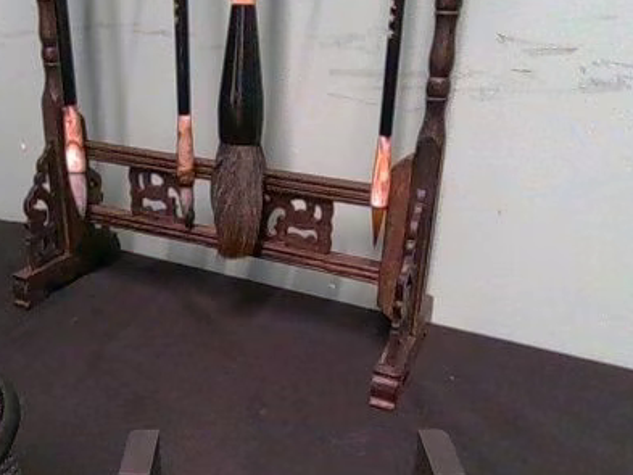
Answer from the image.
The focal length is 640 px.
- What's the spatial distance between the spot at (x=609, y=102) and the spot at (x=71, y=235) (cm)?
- 34.6cm
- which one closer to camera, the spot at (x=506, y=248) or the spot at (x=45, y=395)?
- The spot at (x=45, y=395)
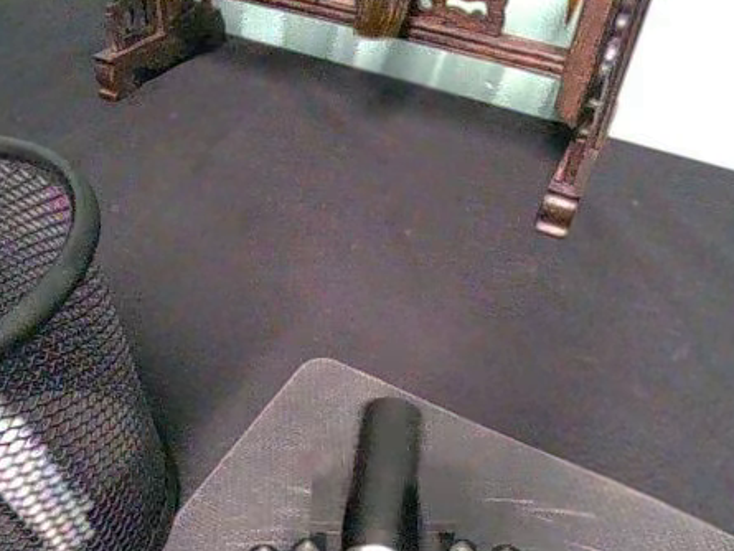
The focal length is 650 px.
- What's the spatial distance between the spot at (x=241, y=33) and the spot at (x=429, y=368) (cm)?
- 29.6cm
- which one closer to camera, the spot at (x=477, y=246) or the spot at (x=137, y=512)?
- The spot at (x=137, y=512)
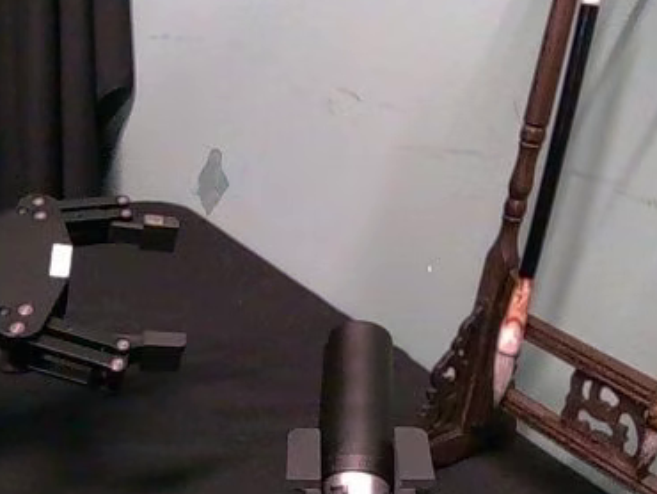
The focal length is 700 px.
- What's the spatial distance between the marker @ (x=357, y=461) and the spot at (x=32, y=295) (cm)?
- 18.8cm
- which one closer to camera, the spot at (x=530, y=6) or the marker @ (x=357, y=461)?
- The marker @ (x=357, y=461)
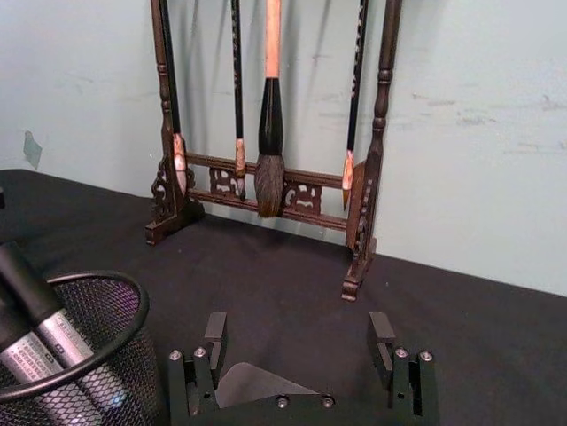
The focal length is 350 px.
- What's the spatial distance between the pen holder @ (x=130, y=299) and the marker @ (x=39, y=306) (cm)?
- 4.5cm
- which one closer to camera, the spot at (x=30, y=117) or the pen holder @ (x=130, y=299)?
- The pen holder @ (x=130, y=299)
